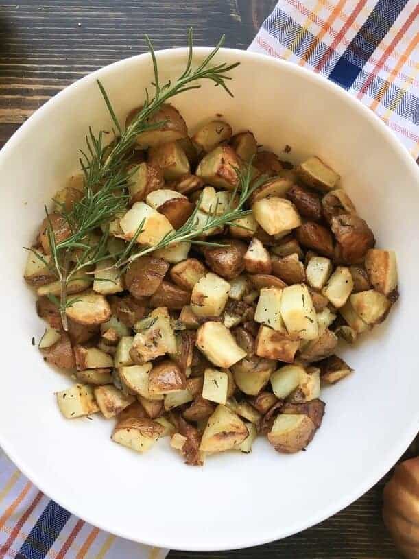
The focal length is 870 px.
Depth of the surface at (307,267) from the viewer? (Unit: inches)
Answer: 21.4 inches.
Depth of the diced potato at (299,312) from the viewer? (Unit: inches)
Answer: 20.5 inches.
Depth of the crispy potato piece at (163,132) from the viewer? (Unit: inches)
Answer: 20.8 inches.
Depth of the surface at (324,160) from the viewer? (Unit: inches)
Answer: 21.9 inches.
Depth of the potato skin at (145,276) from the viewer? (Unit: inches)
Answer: 20.7 inches.
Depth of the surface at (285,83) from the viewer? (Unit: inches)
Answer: 20.6 inches.
